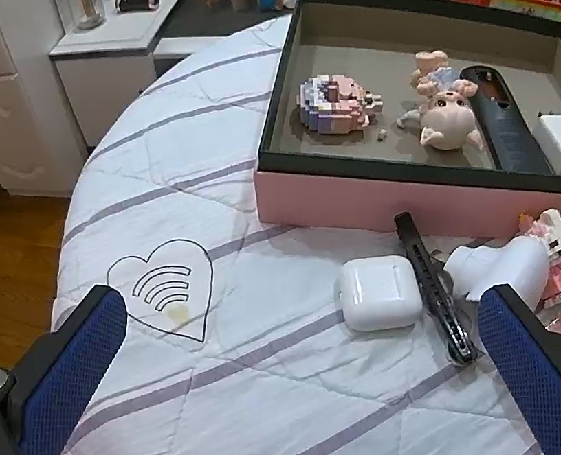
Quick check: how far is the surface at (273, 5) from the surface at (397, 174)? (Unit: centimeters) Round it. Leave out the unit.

101

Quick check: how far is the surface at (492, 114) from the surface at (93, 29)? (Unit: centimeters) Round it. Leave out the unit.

106

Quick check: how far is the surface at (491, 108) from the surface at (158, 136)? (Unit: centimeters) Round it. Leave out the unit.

27

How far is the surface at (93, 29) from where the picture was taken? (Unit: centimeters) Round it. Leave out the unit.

98

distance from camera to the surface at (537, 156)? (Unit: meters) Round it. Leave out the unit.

0.27

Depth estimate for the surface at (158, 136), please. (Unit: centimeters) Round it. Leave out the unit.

31

